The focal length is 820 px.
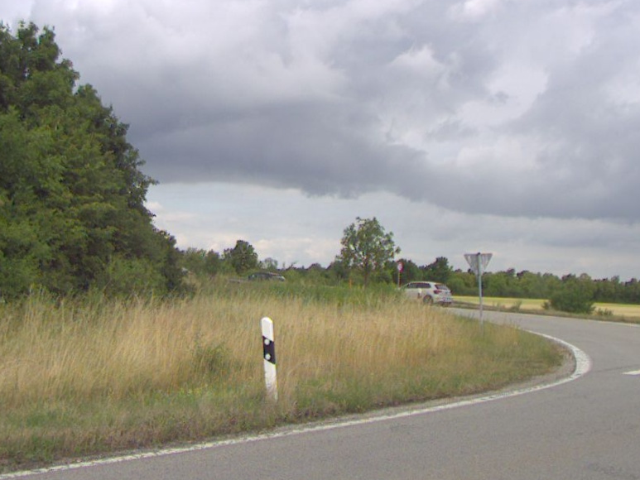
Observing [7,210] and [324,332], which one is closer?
[324,332]

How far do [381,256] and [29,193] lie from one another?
47.7 metres

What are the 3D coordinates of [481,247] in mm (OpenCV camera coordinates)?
(4633, 244, 25505)

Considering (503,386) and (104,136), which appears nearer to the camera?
(503,386)

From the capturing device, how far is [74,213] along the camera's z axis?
76.4 feet

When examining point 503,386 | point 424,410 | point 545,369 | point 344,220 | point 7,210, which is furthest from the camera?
point 344,220

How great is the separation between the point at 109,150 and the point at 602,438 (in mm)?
24434

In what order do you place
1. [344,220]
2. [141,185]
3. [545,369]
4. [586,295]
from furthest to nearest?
[344,220] → [586,295] → [141,185] → [545,369]

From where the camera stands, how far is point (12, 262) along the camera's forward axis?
19.6 metres

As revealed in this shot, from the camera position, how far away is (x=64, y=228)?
22.8m

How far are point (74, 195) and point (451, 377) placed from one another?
16.1 meters

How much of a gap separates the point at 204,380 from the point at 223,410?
2.36 m

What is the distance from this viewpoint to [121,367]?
9.89 meters

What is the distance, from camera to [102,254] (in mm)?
25639

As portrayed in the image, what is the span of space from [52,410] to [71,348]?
13.4 ft

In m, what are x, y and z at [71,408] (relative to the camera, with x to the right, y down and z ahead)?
(-2.52, 1.64, 7.94)

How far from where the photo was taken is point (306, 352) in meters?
13.6

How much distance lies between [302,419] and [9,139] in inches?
687

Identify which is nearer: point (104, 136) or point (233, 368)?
point (233, 368)

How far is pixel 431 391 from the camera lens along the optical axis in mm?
11141

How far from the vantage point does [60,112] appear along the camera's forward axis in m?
26.1

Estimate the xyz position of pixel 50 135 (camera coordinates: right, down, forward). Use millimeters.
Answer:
(-8541, -3244, 25015)

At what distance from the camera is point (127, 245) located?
1065 inches
